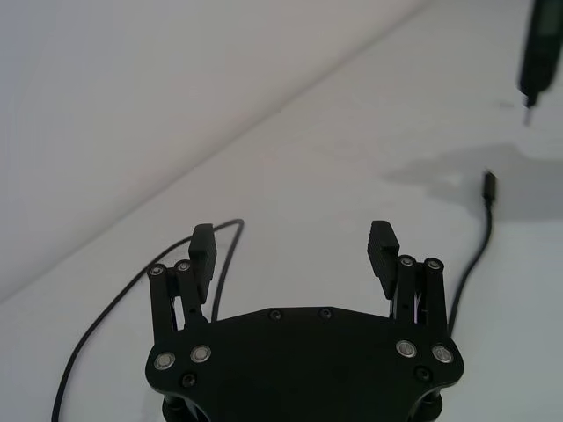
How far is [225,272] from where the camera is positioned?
14.87 inches

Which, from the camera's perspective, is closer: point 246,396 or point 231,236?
point 246,396

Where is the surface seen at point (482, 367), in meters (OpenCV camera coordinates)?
(0.136, 0.104, 0.231)

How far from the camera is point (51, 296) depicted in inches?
17.11

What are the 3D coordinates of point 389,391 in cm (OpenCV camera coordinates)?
(3.0, 5.0, 9.6)

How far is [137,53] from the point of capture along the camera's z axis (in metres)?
0.460

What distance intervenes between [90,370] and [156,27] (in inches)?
16.92

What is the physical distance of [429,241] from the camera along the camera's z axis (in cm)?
32.0

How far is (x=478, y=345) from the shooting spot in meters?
0.242

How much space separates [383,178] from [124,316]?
1.108 feet

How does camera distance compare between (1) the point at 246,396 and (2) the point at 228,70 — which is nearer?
(1) the point at 246,396

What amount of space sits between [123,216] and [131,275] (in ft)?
0.379

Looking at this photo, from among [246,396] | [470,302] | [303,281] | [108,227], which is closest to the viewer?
[246,396]

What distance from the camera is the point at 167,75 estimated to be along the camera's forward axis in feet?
1.624

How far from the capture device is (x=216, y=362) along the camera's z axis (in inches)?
4.16

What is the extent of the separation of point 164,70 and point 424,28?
512 mm

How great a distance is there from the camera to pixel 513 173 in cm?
35.0

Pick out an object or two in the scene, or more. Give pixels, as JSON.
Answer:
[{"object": "cable", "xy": [227, 260]}]
